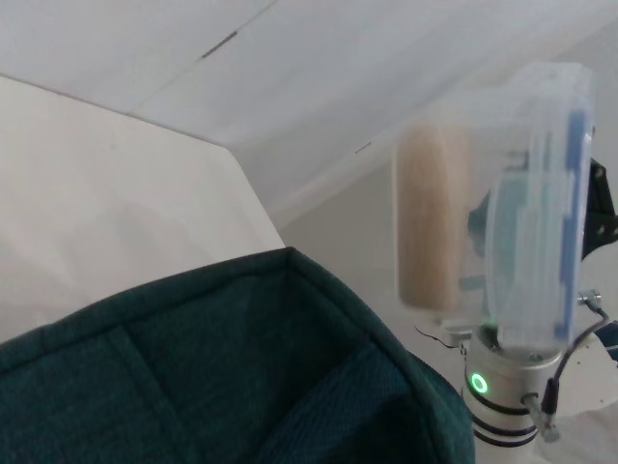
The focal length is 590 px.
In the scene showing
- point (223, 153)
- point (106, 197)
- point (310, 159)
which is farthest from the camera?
point (310, 159)

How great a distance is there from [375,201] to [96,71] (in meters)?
1.243

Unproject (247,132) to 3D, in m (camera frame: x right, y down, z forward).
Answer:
(-0.080, -0.148, 0.852)

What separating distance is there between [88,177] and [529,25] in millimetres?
924

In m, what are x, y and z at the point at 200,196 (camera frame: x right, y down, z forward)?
(-0.119, -0.044, 0.686)

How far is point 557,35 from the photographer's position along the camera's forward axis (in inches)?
51.64

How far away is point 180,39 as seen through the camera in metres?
0.540

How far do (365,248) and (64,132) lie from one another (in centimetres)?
128.9

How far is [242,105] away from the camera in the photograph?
75.4cm

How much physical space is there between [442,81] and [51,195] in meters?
0.899

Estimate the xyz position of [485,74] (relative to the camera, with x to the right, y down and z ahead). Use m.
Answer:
(0.400, -0.351, 1.299)

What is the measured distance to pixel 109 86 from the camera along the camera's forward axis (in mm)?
552

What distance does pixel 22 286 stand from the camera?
1.208 feet

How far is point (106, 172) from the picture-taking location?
529mm

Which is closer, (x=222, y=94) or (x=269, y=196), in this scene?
(x=222, y=94)

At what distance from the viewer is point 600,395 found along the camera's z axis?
5.376 feet

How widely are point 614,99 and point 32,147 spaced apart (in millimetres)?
1504

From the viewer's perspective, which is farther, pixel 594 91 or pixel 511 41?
pixel 594 91

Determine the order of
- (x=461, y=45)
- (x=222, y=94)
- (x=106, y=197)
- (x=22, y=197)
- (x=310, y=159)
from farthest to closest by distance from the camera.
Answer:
(x=310, y=159), (x=461, y=45), (x=222, y=94), (x=106, y=197), (x=22, y=197)

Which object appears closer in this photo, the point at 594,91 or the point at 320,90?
the point at 320,90

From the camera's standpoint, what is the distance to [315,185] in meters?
1.443

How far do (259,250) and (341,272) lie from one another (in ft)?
3.320

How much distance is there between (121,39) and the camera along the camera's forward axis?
1.624 feet
